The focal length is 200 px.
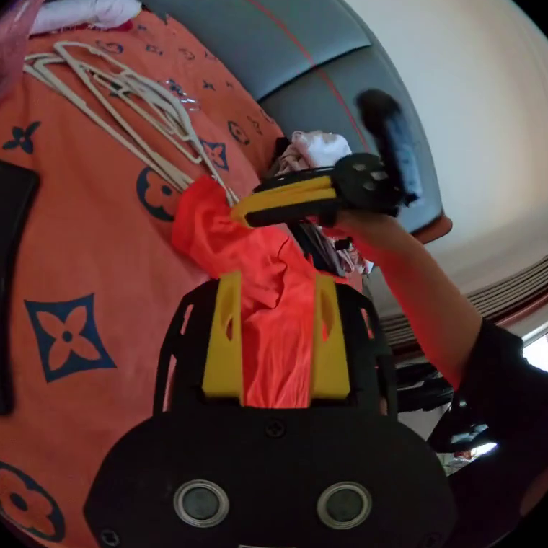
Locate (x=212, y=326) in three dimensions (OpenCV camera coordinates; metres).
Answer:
(-0.026, 0.023, 0.083)

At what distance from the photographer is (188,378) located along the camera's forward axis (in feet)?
0.21

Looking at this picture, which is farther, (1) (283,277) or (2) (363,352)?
(1) (283,277)

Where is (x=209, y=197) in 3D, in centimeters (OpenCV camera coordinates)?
(-6.1, -7.2, 17.8)

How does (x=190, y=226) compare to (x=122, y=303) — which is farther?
(x=190, y=226)

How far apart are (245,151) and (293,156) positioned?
0.09m

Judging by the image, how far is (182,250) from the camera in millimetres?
162

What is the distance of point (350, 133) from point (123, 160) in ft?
2.37

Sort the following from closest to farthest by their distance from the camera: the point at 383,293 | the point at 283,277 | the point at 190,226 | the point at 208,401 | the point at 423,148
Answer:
1. the point at 208,401
2. the point at 190,226
3. the point at 283,277
4. the point at 423,148
5. the point at 383,293

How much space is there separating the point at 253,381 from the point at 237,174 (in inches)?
10.79

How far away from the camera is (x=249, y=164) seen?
314mm

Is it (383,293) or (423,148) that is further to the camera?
(383,293)

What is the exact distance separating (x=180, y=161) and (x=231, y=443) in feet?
0.79

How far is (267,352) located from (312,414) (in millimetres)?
166

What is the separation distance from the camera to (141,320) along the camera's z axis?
0.390 ft

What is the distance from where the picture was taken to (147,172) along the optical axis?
5.92 inches

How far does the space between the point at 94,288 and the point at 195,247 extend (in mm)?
87

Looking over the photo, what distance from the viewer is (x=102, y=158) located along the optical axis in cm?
11.4

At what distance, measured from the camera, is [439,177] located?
0.75 m

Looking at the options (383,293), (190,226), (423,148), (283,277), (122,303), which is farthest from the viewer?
(383,293)

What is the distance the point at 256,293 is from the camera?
22.0 centimetres

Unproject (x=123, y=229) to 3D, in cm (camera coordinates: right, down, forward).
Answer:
(-11.1, -3.3, 12.4)

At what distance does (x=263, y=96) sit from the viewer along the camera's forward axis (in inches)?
20.87
